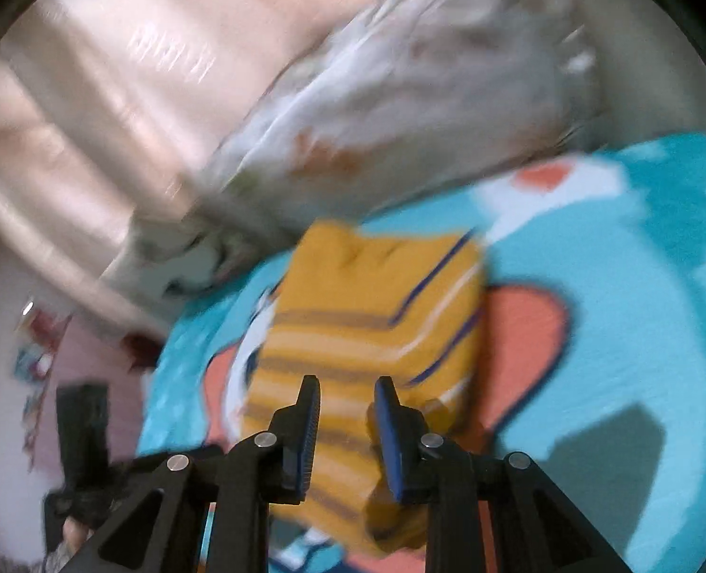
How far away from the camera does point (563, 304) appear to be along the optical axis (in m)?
0.17

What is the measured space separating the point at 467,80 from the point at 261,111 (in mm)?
226

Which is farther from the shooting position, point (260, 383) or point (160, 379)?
point (160, 379)

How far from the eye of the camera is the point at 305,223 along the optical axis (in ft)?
1.42

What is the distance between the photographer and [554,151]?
0.22m

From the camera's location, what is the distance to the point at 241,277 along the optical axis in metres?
0.56

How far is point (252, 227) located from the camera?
0.52m

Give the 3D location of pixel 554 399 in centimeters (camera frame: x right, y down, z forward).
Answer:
(12.7, 6.8, 14.1)

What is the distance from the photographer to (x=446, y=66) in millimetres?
177

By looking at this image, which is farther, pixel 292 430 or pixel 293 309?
pixel 293 309

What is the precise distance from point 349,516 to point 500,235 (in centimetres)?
24.1

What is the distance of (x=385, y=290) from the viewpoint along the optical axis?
0.720 feet

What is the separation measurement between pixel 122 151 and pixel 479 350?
22.78 inches

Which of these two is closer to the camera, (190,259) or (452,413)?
(452,413)

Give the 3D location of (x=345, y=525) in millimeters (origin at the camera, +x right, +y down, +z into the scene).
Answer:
(-3, 139, 129)

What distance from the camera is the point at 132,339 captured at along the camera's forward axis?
1.21m

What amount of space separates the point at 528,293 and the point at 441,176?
0.16 meters

